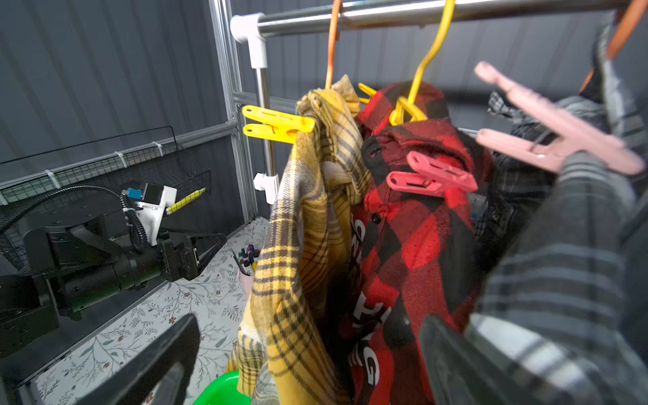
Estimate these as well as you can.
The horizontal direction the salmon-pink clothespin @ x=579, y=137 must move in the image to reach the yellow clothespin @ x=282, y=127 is left.
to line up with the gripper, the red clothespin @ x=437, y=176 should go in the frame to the left.
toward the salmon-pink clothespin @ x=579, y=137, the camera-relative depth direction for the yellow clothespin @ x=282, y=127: closer
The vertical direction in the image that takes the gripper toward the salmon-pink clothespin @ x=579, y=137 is up.
